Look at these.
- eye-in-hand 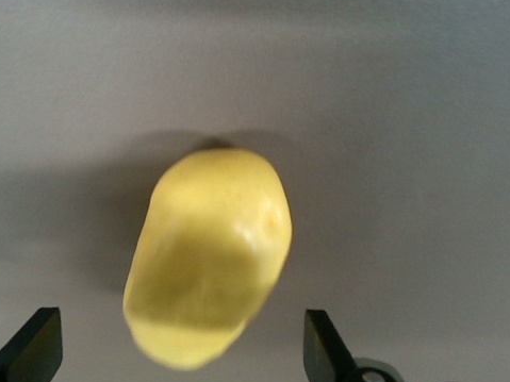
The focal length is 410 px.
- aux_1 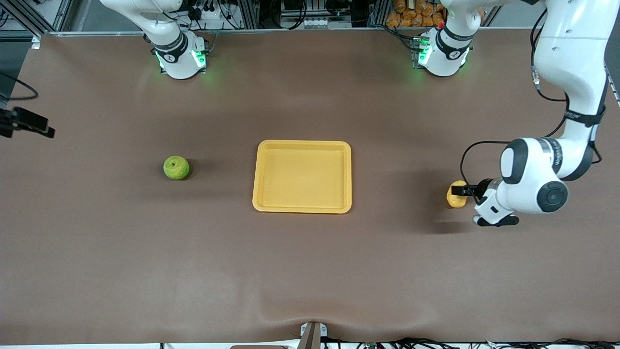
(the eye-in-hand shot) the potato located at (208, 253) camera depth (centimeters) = 13.8
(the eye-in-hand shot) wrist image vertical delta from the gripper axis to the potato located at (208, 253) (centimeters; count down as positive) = -4.0
